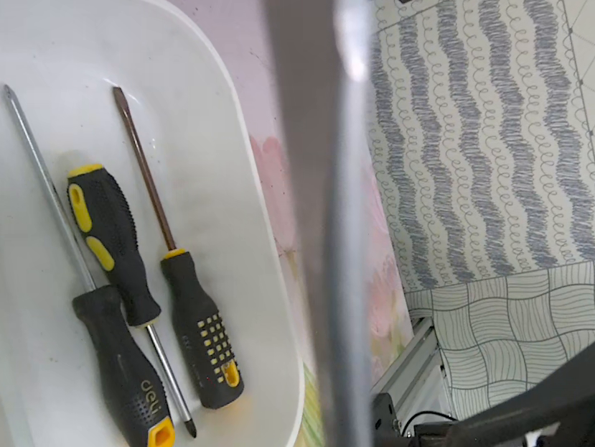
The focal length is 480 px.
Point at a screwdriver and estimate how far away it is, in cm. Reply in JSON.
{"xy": [197, 320], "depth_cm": 29.3}
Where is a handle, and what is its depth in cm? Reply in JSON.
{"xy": [101, 212], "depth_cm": 24.7}
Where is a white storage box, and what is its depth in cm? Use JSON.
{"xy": [1, 14], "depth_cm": 21.7}
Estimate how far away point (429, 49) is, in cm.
67.0
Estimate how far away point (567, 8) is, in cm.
59.0
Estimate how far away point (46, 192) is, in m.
0.244
